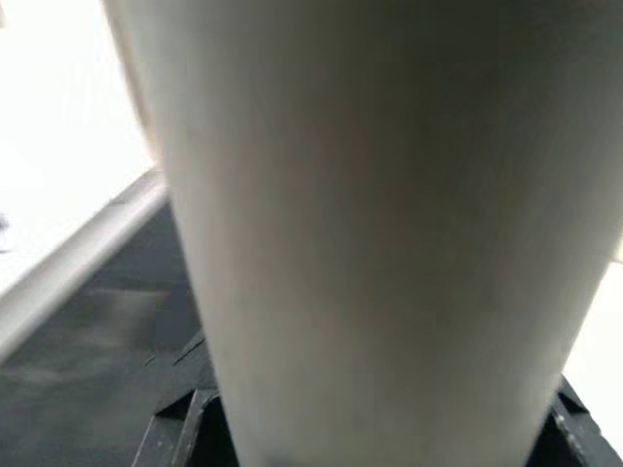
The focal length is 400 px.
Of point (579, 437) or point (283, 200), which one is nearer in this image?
point (283, 200)

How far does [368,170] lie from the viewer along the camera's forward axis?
0.04 m

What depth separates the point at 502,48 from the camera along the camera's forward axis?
33 millimetres

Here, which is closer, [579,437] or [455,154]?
[455,154]

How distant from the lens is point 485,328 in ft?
0.15

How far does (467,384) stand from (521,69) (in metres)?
0.04

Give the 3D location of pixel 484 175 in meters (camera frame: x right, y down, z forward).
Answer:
(0.016, -0.005, 0.037)

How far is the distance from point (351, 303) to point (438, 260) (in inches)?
0.42

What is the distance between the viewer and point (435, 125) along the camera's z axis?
1.41 inches

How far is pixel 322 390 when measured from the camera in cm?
5.1

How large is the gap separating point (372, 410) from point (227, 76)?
4.5 centimetres

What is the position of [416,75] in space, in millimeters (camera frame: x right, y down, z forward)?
(9, -13, 34)

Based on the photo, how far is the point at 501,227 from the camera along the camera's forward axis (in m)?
0.04

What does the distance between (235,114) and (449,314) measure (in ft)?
0.10

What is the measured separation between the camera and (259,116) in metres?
0.04

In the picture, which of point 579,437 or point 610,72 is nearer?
point 610,72

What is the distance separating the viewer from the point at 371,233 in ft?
0.13

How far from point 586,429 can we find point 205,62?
7.5 cm

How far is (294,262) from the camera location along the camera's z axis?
4.3 cm

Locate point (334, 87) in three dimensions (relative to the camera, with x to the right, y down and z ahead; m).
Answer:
(0.002, -0.013, 0.035)
